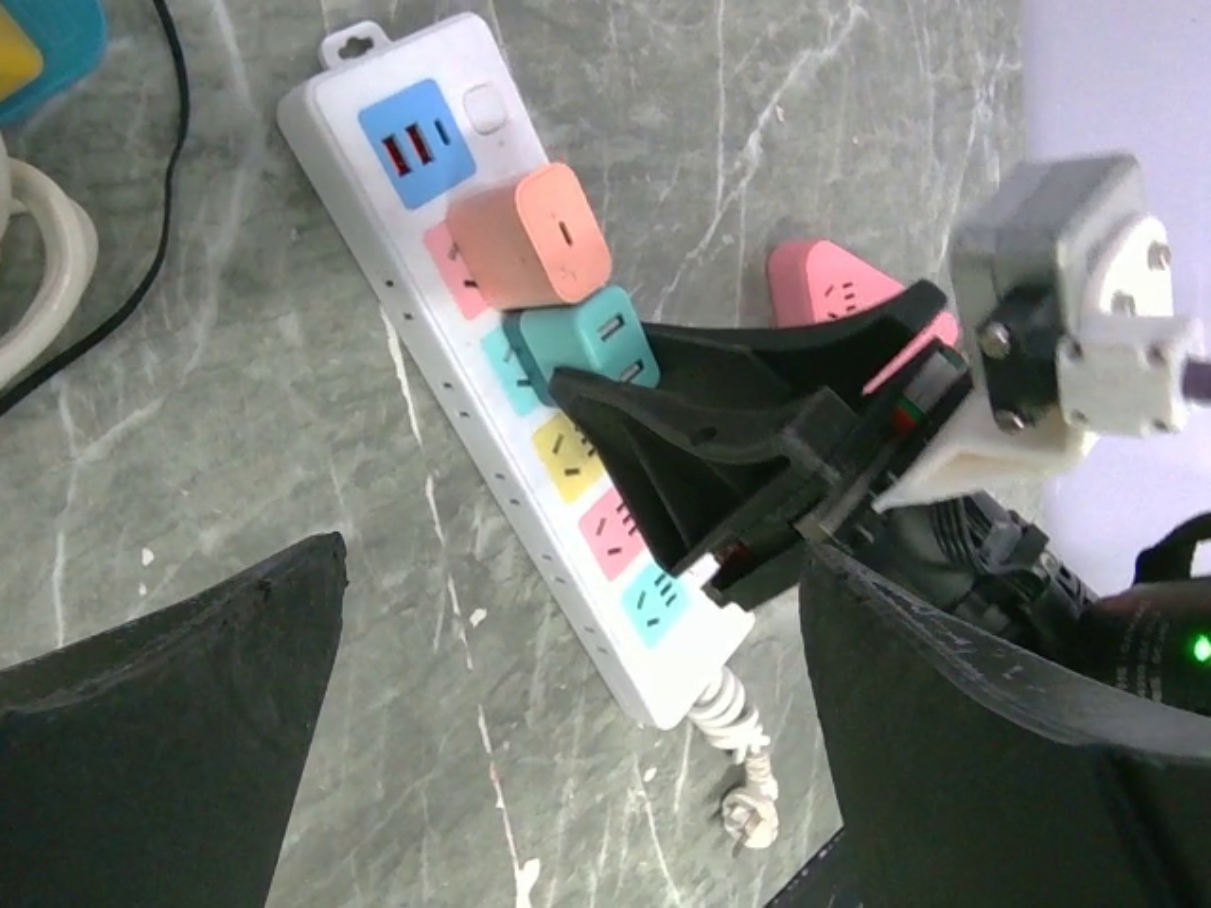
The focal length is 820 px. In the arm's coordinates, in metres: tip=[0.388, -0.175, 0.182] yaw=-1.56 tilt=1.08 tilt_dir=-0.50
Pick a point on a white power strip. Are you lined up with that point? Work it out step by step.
White power strip: at (407, 127)
Spot straight below the gripper: (249, 505)
Gap right in the picture ≈ 0.038 m
Gap up in the picture ≈ 0.128 m
Picture right, in the arm's axes = (cos(yaw), sin(yaw)) = (cos(-1.56), sin(-1.56)) = (0.011, -1.000)
Picture up, in the arm's axes = (-sin(yaw), cos(yaw)) = (1.000, 0.011)
Move = gap right · picture right + gap up · picture up = 0.038 · (0.011, -1.000) + 0.128 · (1.000, 0.011) = (0.128, -0.037) m
New position = tip + move = (0.388, -0.175) + (0.128, -0.037) = (0.516, -0.212) m
Distance to move = √(0.128² + (-0.037)²) = 0.133 m
Lined up (within 0.02 m)? 0.133 ≥ 0.02, so no
